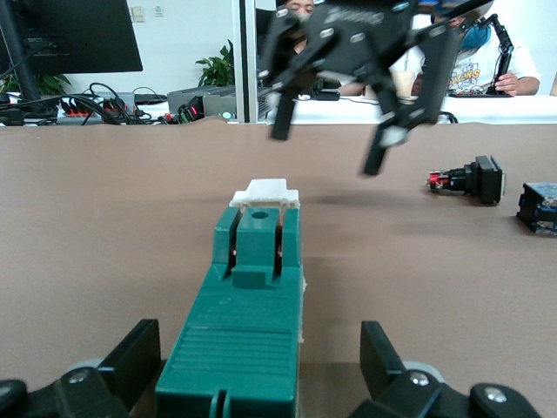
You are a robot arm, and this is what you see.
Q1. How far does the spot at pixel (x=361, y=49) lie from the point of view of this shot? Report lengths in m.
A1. 0.238 m.

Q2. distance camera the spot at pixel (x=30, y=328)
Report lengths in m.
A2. 0.168 m.

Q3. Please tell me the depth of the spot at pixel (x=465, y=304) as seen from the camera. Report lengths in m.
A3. 0.183 m.

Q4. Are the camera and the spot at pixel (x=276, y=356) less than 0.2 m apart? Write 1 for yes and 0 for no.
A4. 1

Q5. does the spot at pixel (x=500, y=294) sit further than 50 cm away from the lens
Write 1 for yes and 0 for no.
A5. 0

